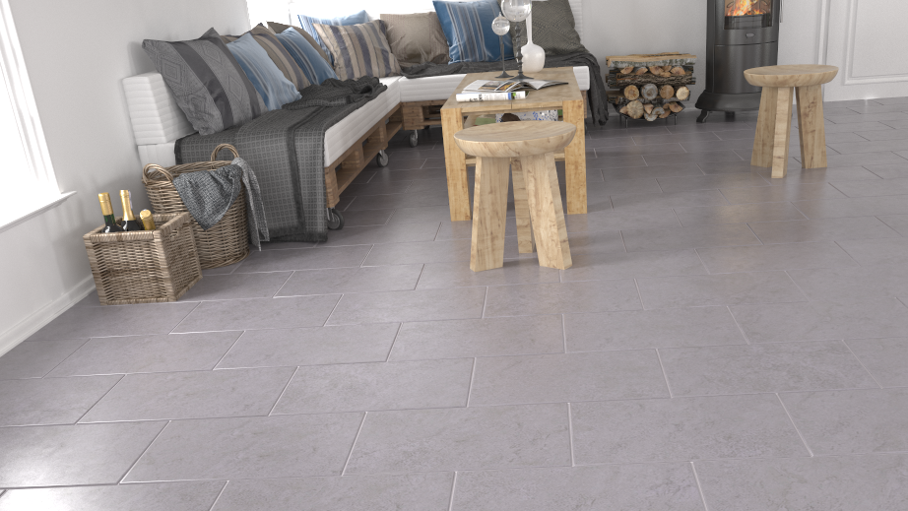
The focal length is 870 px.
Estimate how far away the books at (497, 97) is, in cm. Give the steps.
Opposite edges: (455, 96), (526, 95)
Actual size: about 31.4 cm
Apparent size = sqrt((526 - 455)^2 + (96 - 95)^2) = 71 px
Depth = focal length * actual size / apparent size = 870 * 31.4 / 71 = 384.8 cm
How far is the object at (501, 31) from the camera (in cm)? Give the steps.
Opposite edges: (500, 14), (506, 79)
Actual size: about 34.5 cm
Apparent size = sqrt((506 - 500)^2 + (79 - 14)^2) = 65 px
Depth = focal length * actual size / apparent size = 870 * 34.5 / 65 = 461.8 cm
